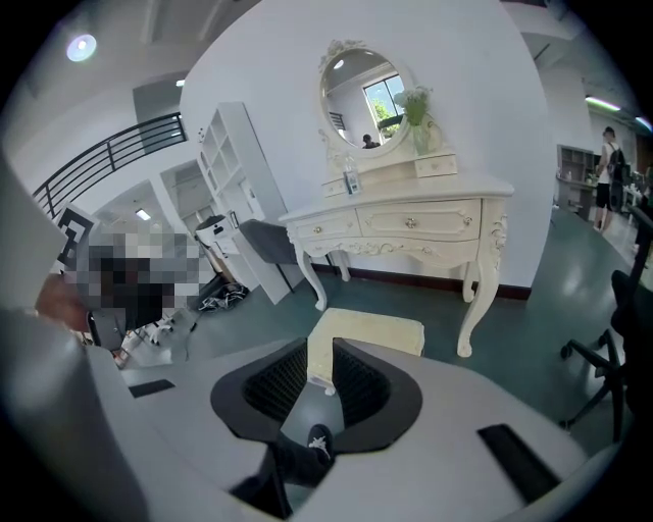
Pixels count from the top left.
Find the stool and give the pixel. 380,329
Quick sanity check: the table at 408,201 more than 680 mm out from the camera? no
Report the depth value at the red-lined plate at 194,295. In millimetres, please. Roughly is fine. not in this picture
